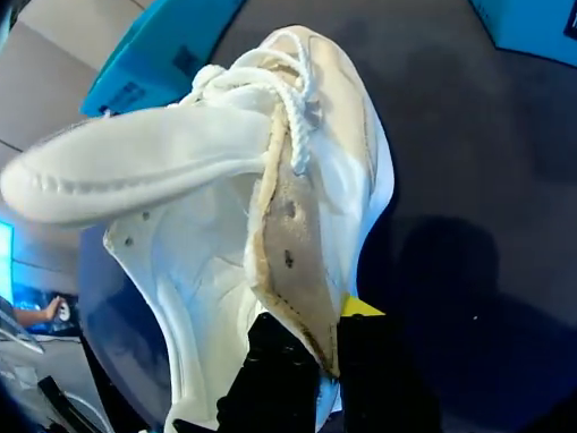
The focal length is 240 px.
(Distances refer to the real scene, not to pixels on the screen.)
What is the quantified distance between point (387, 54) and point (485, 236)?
7.43 inches

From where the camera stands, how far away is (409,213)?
0.498 ft

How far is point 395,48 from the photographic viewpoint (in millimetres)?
176

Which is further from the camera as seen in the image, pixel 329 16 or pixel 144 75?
pixel 144 75

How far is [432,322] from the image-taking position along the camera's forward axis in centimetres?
13.1

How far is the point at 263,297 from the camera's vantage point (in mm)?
69

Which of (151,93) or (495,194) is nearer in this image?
(495,194)

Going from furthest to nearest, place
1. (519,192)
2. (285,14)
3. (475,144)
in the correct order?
(285,14) → (475,144) → (519,192)

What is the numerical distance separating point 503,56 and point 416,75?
0.107 m

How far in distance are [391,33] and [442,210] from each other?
19.6cm

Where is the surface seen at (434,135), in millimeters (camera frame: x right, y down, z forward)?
(110, -62, 149)

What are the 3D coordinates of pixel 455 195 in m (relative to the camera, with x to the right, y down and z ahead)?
(0.115, -0.014, 0.137)

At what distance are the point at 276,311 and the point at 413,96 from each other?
191 mm

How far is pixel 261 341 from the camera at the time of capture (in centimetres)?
7.2

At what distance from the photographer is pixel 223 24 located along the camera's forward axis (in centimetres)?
33.1

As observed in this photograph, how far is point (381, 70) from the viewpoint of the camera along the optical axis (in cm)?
17.9

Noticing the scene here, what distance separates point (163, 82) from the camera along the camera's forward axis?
0.292 metres

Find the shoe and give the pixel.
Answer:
(293, 219)
